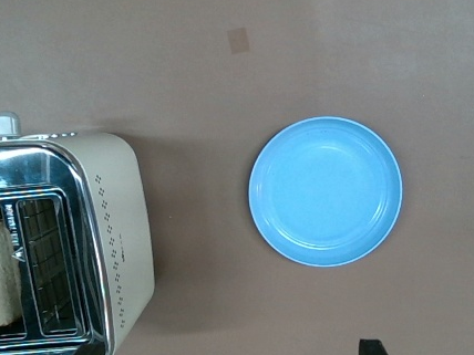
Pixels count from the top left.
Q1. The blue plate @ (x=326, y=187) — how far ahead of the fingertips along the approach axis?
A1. 41.0 cm

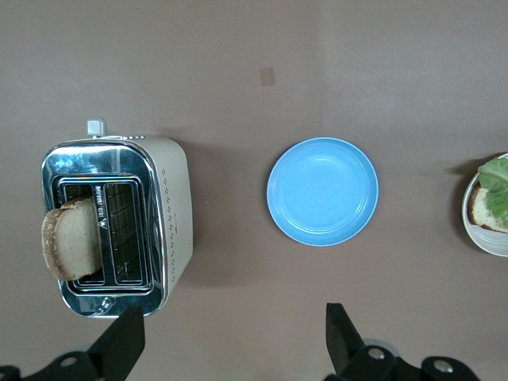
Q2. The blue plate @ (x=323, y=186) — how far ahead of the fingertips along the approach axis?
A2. 40.3 cm

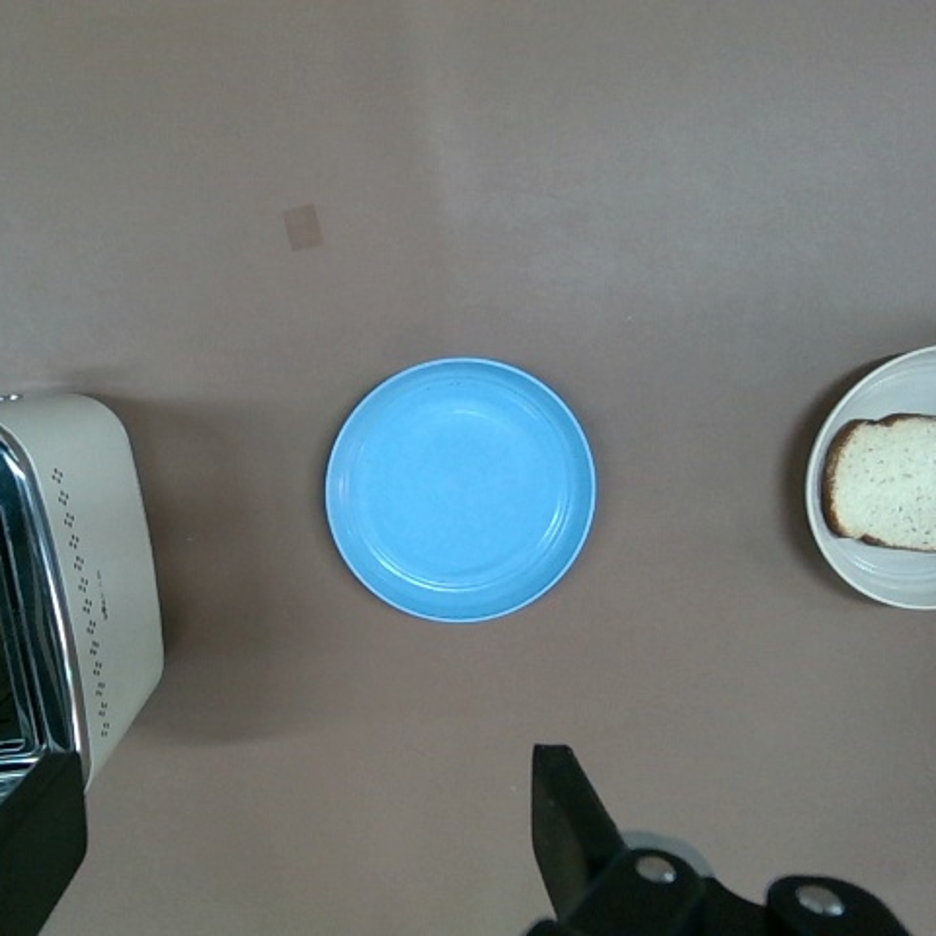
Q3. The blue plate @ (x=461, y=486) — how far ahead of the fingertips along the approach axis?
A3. 41.2 cm

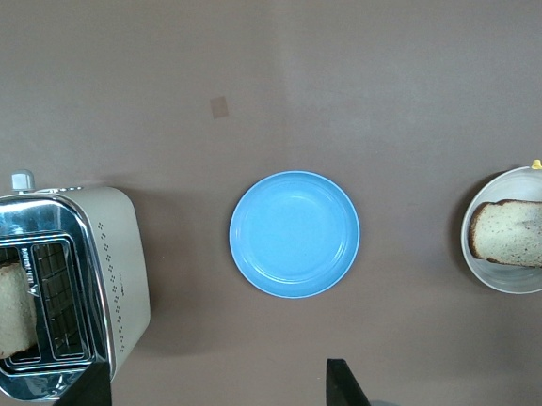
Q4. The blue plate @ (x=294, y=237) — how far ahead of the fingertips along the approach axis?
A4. 41.2 cm

